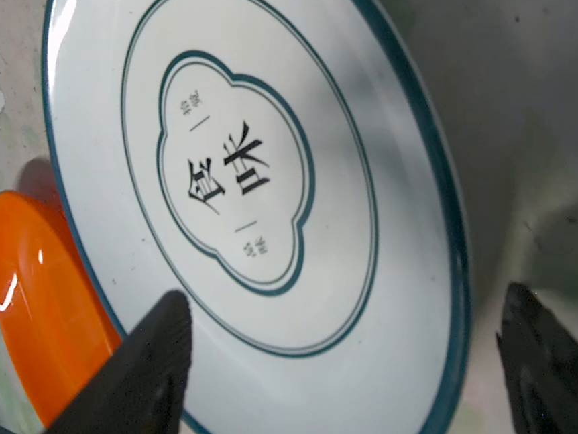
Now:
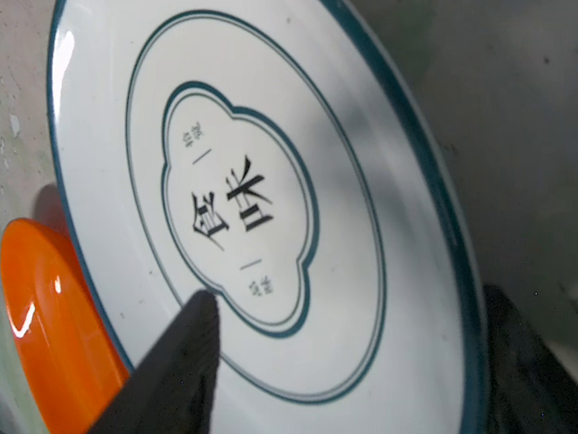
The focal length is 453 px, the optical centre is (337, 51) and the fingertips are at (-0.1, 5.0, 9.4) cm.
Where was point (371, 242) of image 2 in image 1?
[365, 199]
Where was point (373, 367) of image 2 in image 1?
[363, 317]
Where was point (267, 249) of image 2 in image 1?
[262, 211]
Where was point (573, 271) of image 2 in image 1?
[537, 209]
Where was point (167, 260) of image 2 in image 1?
[160, 227]
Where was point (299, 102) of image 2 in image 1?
[299, 68]
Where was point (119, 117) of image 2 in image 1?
[115, 88]
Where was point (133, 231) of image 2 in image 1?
[126, 200]
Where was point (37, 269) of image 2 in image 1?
[21, 241]
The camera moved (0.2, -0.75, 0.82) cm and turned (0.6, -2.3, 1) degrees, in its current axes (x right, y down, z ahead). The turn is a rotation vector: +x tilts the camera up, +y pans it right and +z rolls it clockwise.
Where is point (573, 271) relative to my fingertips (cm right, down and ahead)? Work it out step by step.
Same point in image 1: (537, 209)
Lens distortion: small
Corrected for the turn = (537, 209) rotated by (-0.6, 2.3, -1) degrees = (563, 214)
Disparity in y = 214 - 271 = -57 px
Pixels from centre = 214 - 51 = 163 px
Depth = (focal length * move down - pixels from centre * move ahead) / disparity = (453 * (-0.75) - 163 * 0.82) / (-57) = (-339.75 - 133.66) / (-57) = -473.41 / (-57) = 8.3 cm
Right of the camera ≈ 4.3 cm
Down from the camera ≈ 3.8 cm
Offset = (right, down, depth) - fingertips = (4.3, 3.8, 8.3) - (-0.1, 5.0, 9.4) = (4.4, -1.2, -1.1) cm
Would the fingertips close on that exact spot? maybe
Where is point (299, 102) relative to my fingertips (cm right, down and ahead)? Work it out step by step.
Same point in image 1: (299, 68)
Lens distortion: small, but non-square pixels can throw off triangulation
Estimated depth ≈ 10.9 cm
Right of the camera = (x - centre x) * depth / focal length = (299 - 337) * 10.9 / 453 = -0.9 cm
Down from the camera = (y - centre y) * depth / focal length = (102 - 51) * 10.9 / 453 = 1.2 cm
Offset = (right, down, depth) - fingertips = (-0.9, 1.2, 10.9) - (-0.1, 5.0, 9.4) = (-0.8, -3.8, 1.5) cm
Would the fingertips close on that exact spot? no
